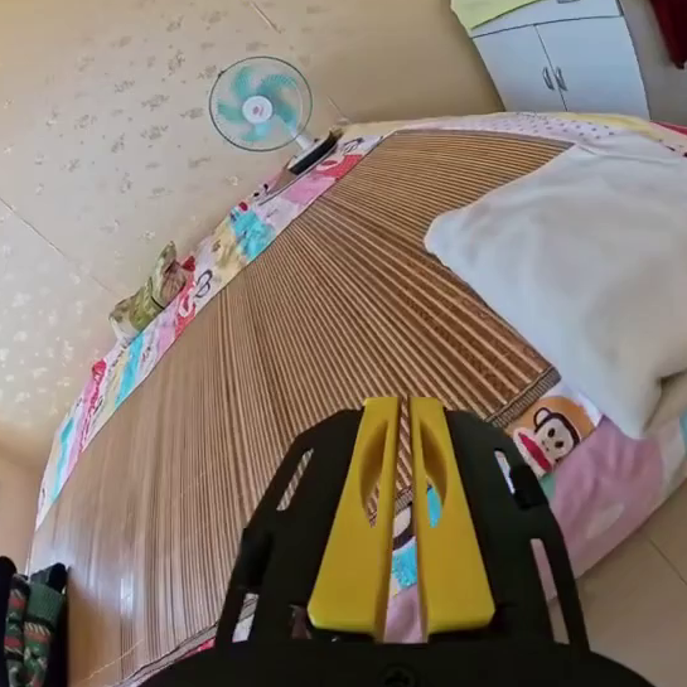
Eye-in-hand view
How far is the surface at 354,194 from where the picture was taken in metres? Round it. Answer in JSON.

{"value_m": 0.77}

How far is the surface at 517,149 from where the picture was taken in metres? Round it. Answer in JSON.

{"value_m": 0.46}

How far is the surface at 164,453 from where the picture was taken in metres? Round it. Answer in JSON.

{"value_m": 0.61}

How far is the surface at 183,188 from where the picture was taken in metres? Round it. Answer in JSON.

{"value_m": 1.46}

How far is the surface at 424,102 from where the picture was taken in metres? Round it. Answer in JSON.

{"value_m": 1.54}

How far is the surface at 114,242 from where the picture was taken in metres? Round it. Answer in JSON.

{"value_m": 1.45}

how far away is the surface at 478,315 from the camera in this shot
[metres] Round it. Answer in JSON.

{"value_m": 0.33}

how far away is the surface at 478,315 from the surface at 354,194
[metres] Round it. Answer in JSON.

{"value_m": 0.55}

